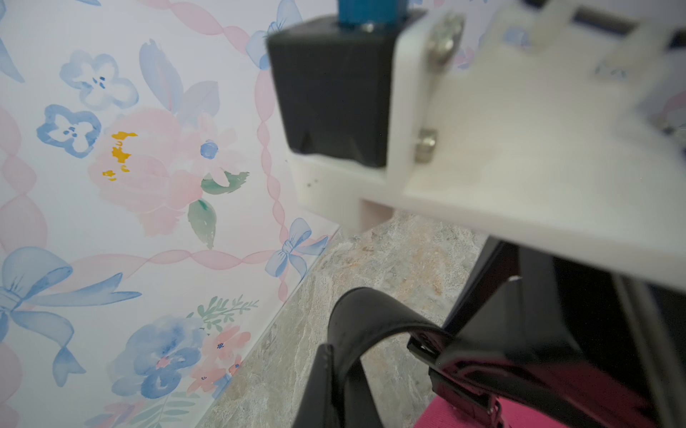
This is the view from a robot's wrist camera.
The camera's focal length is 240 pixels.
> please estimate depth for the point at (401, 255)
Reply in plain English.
The depth at the point at (401, 255) is 48.8 centimetres.
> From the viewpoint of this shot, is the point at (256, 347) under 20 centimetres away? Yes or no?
no
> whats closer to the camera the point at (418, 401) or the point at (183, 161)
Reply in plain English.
Checking the point at (418, 401) against the point at (183, 161), the one with less depth is the point at (418, 401).
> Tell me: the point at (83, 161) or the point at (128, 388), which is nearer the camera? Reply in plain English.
Between the point at (128, 388) and the point at (83, 161), the nearer to the camera turns out to be the point at (83, 161).
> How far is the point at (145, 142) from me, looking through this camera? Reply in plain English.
The point at (145, 142) is at a depth of 37.8 centimetres.
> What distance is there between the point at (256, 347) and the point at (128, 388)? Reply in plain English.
The distance separating the point at (256, 347) and the point at (128, 388) is roughly 22.2 centimetres.
